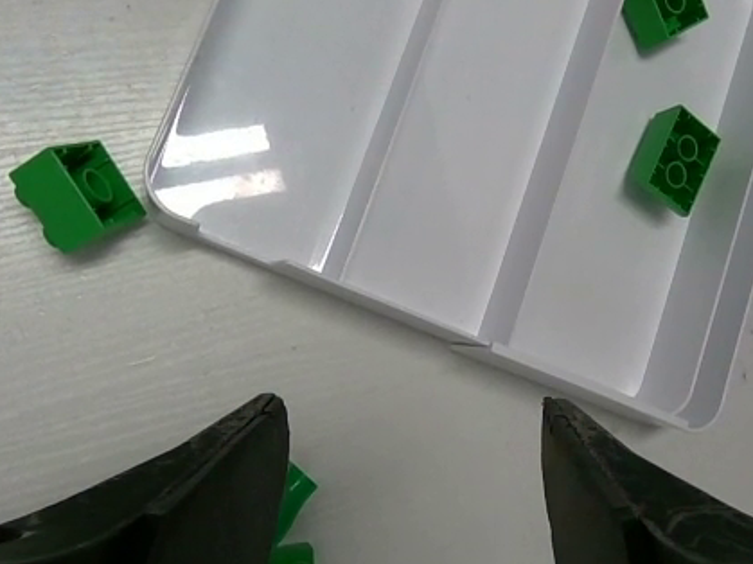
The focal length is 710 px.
Operator: Looking at the gripper, is the green brick seen at 673,157 off to its left or its right?
A) left
B) right
Robot: B
Operator: Check whether the white tray seen at 417,97 sits less than 10 inches away from the jaw tips.
A) Yes
B) No
Robot: A
Operator: how far forward along the tool axis is the green brick seen at 673,157 relative to the finger tips
A) 5 inches
B) 9 inches
Robot: B
Operator: Which direction and how far sideways to align the fingertips with the green lego seen at 69,184?
A) right: 5 inches
B) left: 5 inches
Robot: B
